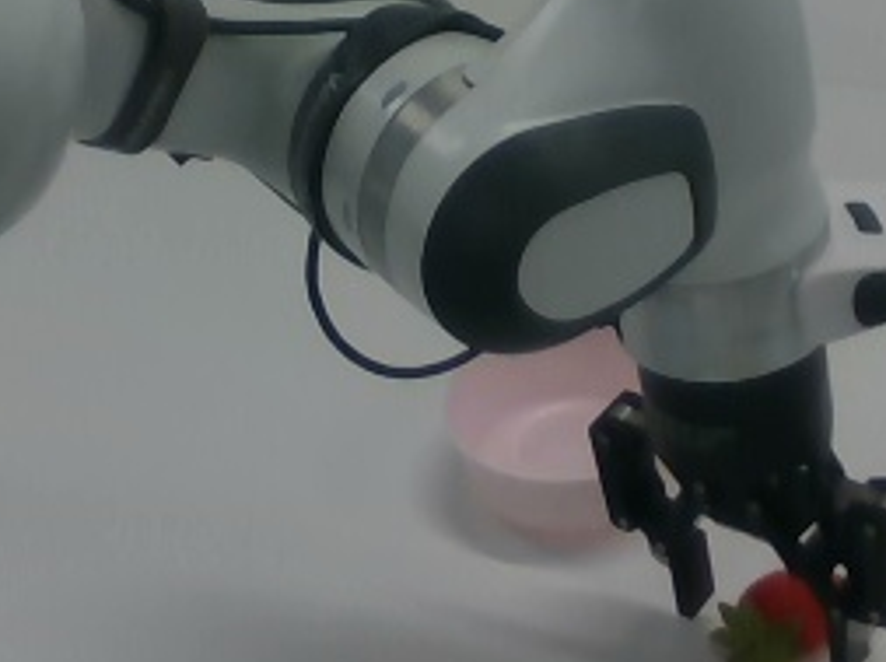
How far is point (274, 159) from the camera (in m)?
0.791
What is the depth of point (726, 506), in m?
0.876
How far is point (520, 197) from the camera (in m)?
0.698
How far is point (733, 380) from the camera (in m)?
0.814
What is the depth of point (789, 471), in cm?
84.1
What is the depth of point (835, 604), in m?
0.862
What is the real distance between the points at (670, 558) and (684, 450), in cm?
10.8
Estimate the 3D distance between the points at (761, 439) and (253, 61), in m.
0.245
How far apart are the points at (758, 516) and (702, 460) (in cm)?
4.4
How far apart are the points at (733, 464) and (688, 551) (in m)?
0.113
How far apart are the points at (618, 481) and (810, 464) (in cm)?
10.5
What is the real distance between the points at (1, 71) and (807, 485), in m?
0.406
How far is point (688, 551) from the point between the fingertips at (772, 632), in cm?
5.0
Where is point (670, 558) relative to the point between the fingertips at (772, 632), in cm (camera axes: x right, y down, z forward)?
-4.4, -3.2, 0.1
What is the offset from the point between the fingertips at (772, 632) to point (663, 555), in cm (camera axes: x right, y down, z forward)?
-4.7, -3.3, 0.0
